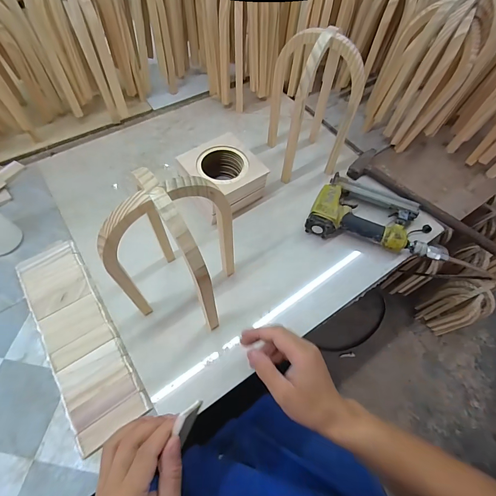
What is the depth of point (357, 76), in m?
0.49
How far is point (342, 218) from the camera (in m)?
0.54
